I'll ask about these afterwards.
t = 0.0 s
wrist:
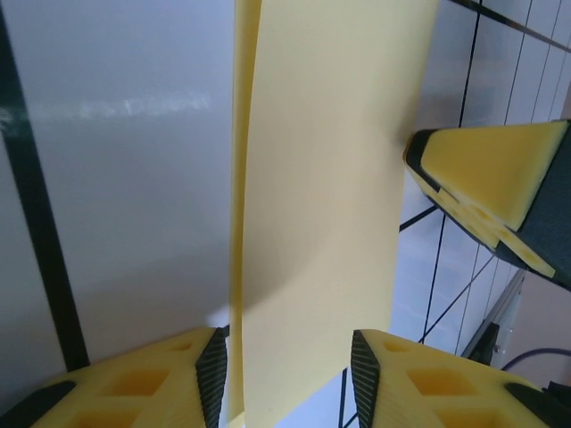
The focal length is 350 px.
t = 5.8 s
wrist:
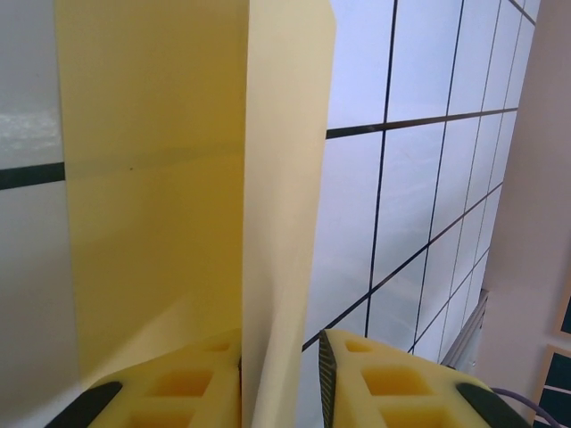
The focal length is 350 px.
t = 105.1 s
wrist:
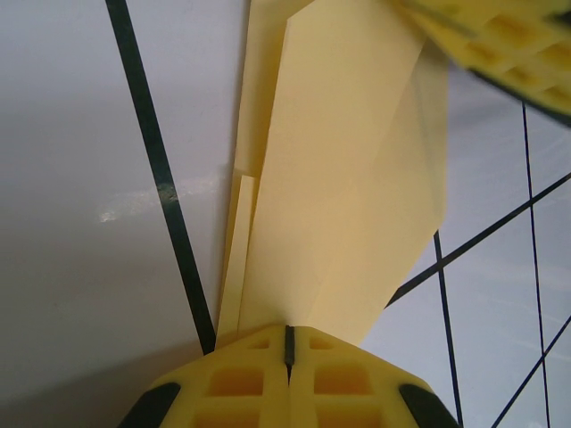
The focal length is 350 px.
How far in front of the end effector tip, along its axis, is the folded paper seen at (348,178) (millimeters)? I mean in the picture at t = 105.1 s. 34 millimetres.
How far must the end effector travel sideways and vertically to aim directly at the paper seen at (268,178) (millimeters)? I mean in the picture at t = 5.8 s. Left: 6 millimetres / up: 38 millimetres.
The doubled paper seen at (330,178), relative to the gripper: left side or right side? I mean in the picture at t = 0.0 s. Right.
